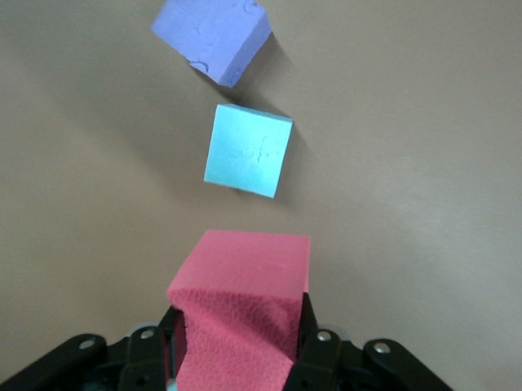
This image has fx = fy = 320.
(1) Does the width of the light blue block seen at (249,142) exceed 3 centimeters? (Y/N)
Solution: Y.
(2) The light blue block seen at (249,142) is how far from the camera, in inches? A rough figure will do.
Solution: 10
